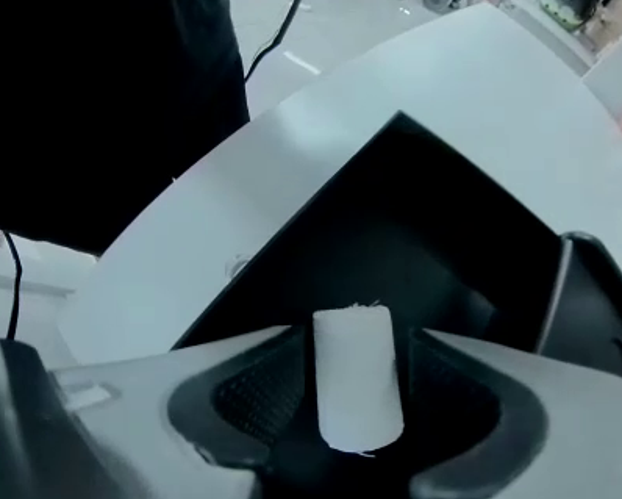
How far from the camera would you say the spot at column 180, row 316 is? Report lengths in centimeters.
The camera is 15.7 cm from the spot at column 180, row 316.

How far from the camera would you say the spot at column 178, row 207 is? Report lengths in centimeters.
The camera is 16.9 cm from the spot at column 178, row 207.

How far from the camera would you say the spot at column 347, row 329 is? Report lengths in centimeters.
The camera is 11.2 cm from the spot at column 347, row 329.

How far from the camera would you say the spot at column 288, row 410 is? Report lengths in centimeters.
The camera is 10.6 cm from the spot at column 288, row 410.

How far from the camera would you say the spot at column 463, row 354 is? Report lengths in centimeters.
The camera is 7.0 cm from the spot at column 463, row 354.

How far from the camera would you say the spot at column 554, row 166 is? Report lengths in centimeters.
The camera is 19.6 cm from the spot at column 554, row 166.

